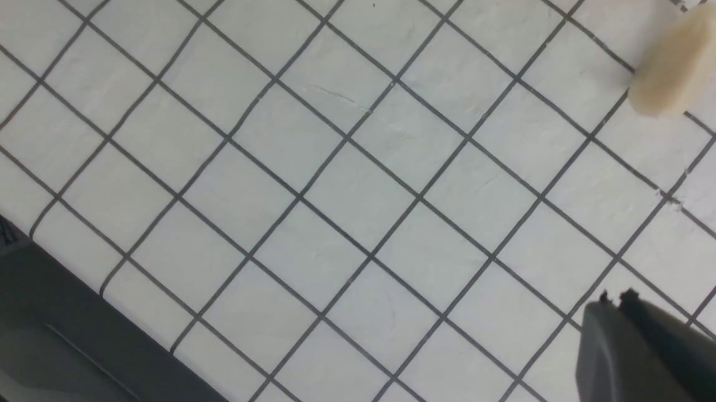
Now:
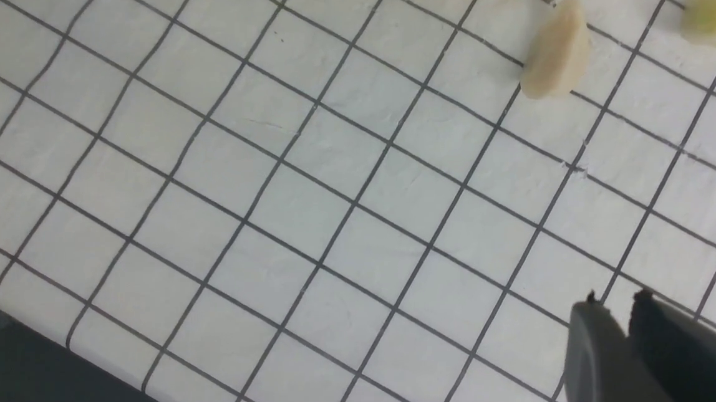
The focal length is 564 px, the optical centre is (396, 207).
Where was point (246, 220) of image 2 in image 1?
[301, 197]
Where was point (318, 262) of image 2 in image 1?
[370, 253]
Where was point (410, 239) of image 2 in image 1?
[472, 246]
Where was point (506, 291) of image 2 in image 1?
[567, 321]
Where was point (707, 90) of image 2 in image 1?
out of view
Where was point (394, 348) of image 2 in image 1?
[436, 358]
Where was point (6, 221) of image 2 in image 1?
[53, 157]
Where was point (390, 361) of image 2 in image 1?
[429, 371]
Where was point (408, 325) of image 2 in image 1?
[454, 337]
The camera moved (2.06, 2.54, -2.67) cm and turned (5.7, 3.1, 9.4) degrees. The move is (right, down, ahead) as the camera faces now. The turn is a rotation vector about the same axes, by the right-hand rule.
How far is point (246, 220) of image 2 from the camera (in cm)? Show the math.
Same point in image 1: (301, 197)
Lens distortion: small
With the camera's turn undone = (301, 197) rotated by (-5.7, -3.1, -9.4) degrees = (273, 272)
Shift in y = 272 - 220 = 52 px
Pixels from centre = 272 - 207 = 65 px
Depth = (focal length · move down - pixels from centre · move ahead) / shift = (564 · 2.54 - 65 · (-2.67)) / 52 = (1432.56 - (-173.55)) / 52 = 1606.11 / 52 = 30.9 cm
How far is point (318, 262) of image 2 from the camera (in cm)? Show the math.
Same point in image 1: (370, 253)
Lens distortion: small
With the camera's turn undone = (370, 253) rotated by (-5.7, -3.1, -9.4) degrees = (352, 316)
Shift in y = 316 - 262 = 54 px
Pixels from centre = 316 - 207 = 109 px
Depth = (focal length · move down - pixels from centre · move ahead) / shift = (564 · 2.54 - 109 · (-2.67)) / 54 = (1432.56 - (-291.03)) / 54 = 1723.59 / 54 = 31.9 cm
